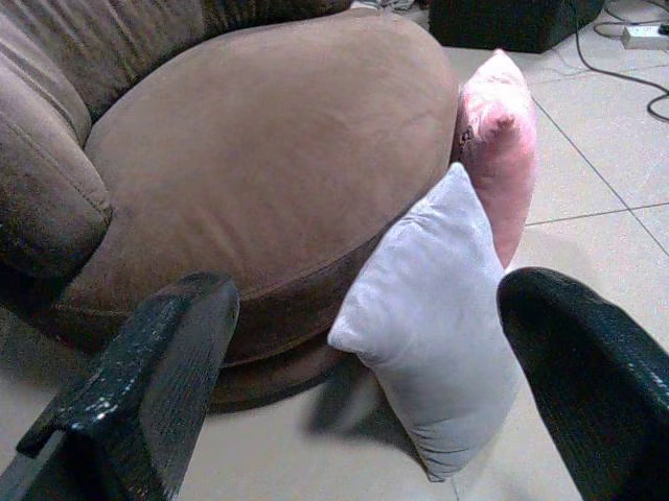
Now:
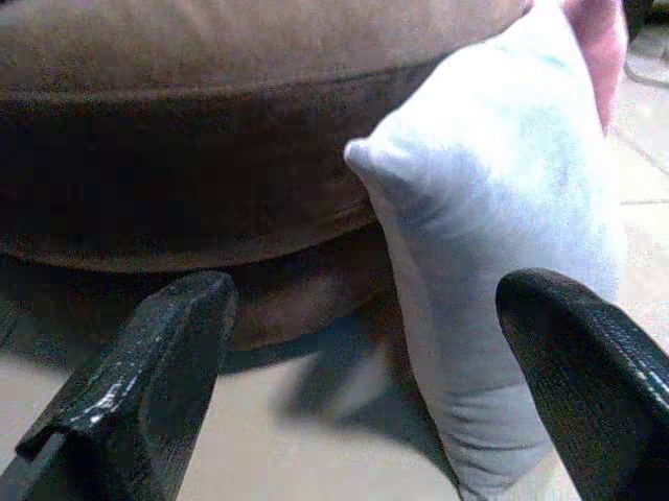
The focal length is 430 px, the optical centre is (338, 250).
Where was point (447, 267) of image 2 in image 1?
[395, 378]
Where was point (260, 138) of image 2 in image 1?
[276, 306]
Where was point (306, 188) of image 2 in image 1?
[306, 316]
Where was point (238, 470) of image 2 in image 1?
[282, 475]
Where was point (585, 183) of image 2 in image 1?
[477, 311]
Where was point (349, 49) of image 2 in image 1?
[324, 250]
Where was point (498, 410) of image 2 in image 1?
[444, 432]
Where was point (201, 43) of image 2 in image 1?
[235, 271]
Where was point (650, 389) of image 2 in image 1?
on the gripper
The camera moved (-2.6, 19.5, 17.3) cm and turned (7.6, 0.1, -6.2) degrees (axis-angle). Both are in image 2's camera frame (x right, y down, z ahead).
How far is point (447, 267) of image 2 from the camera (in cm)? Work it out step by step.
Same point in image 1: (395, 378)
Lens distortion: small
Corrected for the turn = (395, 378) rotated by (-7.6, -0.1, 6.2) degrees = (379, 449)
Parallax in y = 449 − 267 = 182 px
Pixels from centre = 449 − 250 = 199 px
Depth = (focal length × move down − pixels from centre × move ahead) ÷ parallax = (430 × 19.5 − 199 × 17.3) ÷ 182 = (8385 − 3442.7) ÷ 182 = 4942.3 ÷ 182 = 27.2 cm
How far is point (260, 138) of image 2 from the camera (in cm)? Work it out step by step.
Same point in image 1: (276, 306)
Lens distortion: small
Corrected for the turn = (276, 306) rotated by (-7.6, -0.1, 6.2) degrees = (265, 358)
Parallax in y = 358 − 138 = 220 px
Pixels from centre = 358 − 250 = 108 px
Depth = (focal length × move down − pixels from centre × move ahead) ÷ parallax = (430 × 19.5 − 108 × 17.3) ÷ 220 = (8385 − 1868.4) ÷ 220 = 6516.6 ÷ 220 = 29.6 cm
